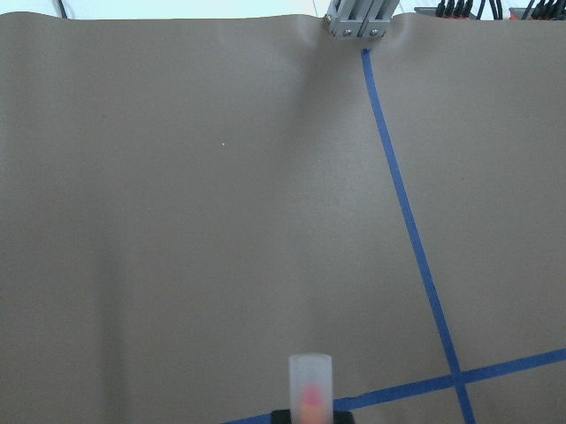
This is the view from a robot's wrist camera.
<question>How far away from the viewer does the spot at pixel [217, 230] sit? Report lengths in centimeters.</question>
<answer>I'd say 36.8 centimeters.</answer>
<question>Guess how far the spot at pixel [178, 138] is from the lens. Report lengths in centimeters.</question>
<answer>The spot at pixel [178, 138] sits about 39.2 centimeters away.</answer>
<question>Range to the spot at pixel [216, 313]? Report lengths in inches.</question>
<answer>It's about 13.5 inches away.</answer>
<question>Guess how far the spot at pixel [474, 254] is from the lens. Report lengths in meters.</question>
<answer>Somewhere near 0.405 meters.</answer>
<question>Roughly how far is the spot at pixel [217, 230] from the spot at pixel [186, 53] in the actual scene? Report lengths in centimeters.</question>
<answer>Estimated: 19.6 centimeters.</answer>
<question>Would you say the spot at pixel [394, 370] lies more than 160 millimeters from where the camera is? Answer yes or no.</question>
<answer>Yes</answer>
